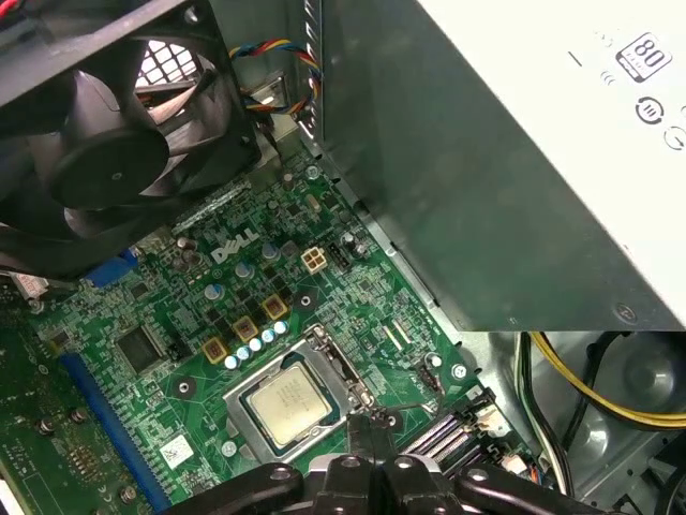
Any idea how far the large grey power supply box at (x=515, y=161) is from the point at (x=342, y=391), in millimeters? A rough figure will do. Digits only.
148
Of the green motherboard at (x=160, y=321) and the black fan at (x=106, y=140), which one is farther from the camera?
green motherboard
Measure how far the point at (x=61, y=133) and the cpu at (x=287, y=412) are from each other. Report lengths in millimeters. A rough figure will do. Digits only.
152
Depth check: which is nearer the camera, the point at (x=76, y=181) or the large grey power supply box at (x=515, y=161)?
large grey power supply box at (x=515, y=161)
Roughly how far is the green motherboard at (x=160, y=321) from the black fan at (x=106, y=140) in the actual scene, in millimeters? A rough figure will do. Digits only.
123
